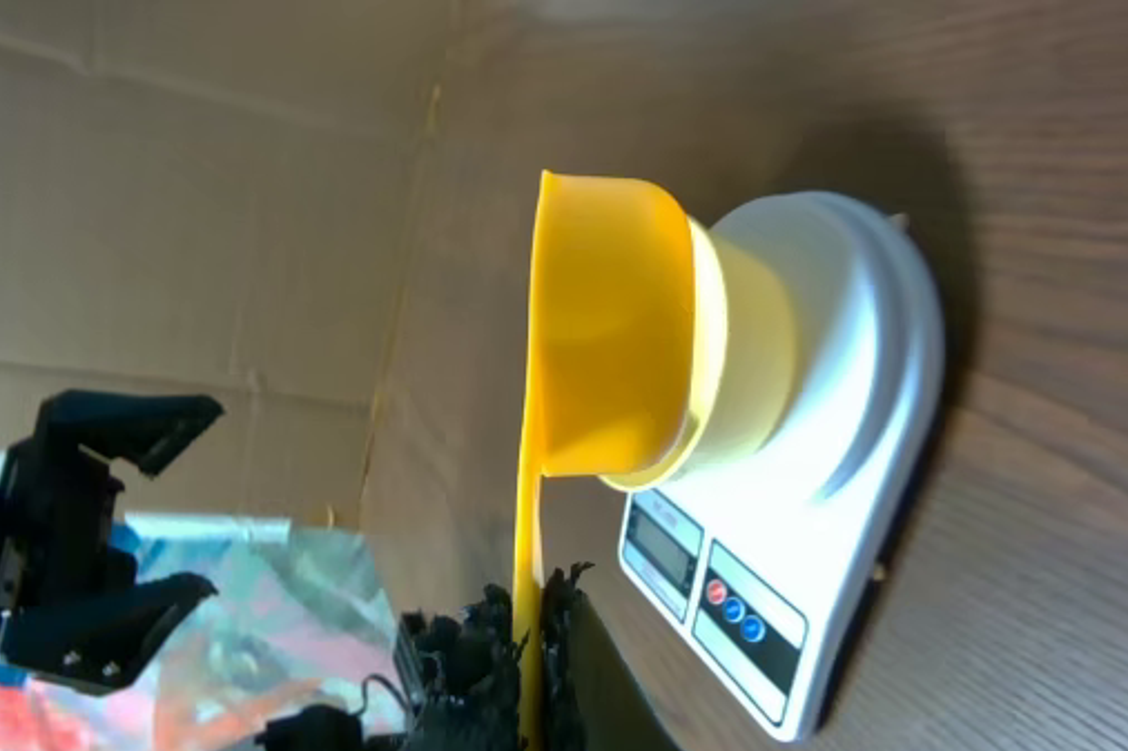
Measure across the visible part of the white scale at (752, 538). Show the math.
Actual size ~ 21.8 cm
Edges: (713, 670), (861, 203)
Size in pixels = sqrt((861 - 713)**2 + (670 - 203)**2) = 490 px
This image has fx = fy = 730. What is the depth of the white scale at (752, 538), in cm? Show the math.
Depth = focal length * actual size / size in pixels = 730 * 21.8 / 490 = 32.5 cm
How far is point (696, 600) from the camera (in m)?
0.36
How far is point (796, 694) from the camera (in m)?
0.29
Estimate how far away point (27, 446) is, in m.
0.35
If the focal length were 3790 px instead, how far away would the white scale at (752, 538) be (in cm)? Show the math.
Depth = focal length * actual size / size in pixels = 3790 * 21.8 / 490 = 168.6 cm
